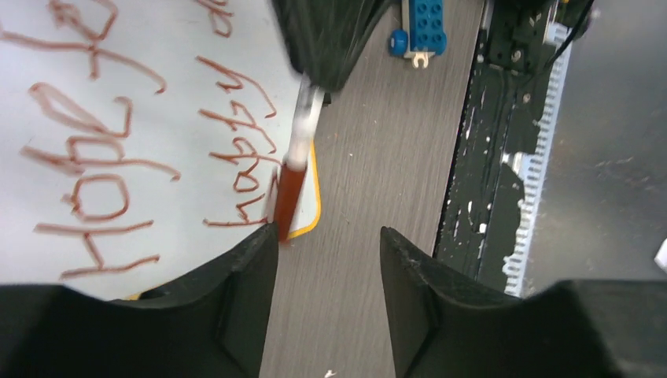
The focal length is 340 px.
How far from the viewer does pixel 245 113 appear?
0.298 m

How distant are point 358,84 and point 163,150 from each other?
0.244 meters

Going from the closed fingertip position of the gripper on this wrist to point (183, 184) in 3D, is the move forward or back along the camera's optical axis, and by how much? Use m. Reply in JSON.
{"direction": "forward", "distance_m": 0.100}

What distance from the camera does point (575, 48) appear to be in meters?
0.445

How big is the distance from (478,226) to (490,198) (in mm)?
40

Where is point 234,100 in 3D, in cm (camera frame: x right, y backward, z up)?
(-8.4, -28.9, 7.7)

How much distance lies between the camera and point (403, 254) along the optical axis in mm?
106

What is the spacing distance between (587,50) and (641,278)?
0.326m

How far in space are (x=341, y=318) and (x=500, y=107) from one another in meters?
0.333

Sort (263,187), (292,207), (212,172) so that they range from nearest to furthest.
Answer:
(292,207), (212,172), (263,187)

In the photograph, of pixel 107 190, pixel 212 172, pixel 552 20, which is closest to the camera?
pixel 107 190

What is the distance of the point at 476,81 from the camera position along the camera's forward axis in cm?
42.6

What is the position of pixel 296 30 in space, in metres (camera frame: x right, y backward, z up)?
(-0.012, -0.112, 0.053)

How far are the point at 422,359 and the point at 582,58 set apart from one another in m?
0.528

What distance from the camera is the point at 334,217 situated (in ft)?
1.335

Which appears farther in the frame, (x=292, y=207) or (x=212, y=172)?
(x=212, y=172)

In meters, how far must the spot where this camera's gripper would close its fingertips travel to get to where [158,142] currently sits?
0.155

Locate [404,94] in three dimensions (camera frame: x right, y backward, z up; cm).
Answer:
(8.7, -41.3, 11.7)

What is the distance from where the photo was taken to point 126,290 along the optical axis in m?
0.214

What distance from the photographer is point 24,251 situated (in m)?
0.174

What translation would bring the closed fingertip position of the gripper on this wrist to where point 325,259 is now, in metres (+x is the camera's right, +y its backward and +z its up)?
(-0.007, -0.258, -0.064)

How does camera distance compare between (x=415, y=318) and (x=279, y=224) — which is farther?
(x=279, y=224)

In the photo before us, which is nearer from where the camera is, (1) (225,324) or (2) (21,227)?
(1) (225,324)

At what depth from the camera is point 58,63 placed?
0.188 metres

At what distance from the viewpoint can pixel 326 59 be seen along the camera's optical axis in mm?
117

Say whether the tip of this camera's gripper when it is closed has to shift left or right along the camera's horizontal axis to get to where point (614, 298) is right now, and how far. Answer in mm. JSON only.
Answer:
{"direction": "right", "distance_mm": 31}

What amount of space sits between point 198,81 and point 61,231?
5.44 inches
